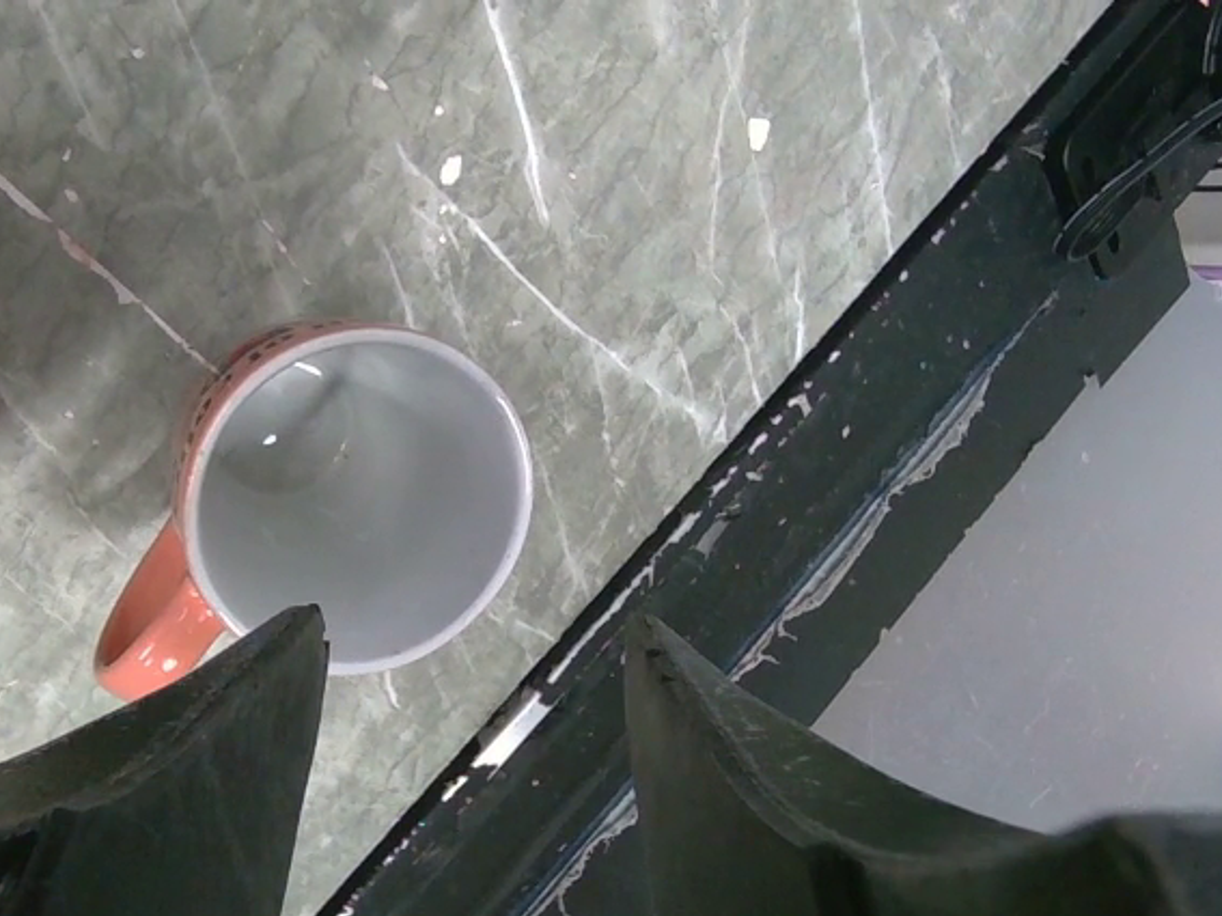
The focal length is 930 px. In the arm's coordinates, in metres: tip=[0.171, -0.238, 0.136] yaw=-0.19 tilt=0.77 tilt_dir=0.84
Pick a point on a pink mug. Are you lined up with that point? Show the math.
Pink mug: pixel (350, 507)
Spot straight below the gripper: (293, 489)
Error right in the picture ~ 0.012 m
Error up in the picture ~ -0.004 m
Picture right, in the arm's axes = (cos(yaw), sin(yaw)) = (cos(-0.19), sin(-0.19)) = (0.982, -0.189)
Picture up, in the arm's axes = (-sin(yaw), cos(yaw)) = (0.189, 0.982)
Move = error right * picture right + error up * picture up = 0.012 * (0.982, -0.189) + (-0.004) * (0.189, 0.982) = (0.011, -0.006) m
Target = tip + move = (0.171, -0.238) + (0.011, -0.006) = (0.182, -0.244) m
Length of the move = sqrt(0.011**2 + (-0.006)**2) = 0.013 m
Lined up (within 0.02 m)? 0.013 < 0.02, so yes
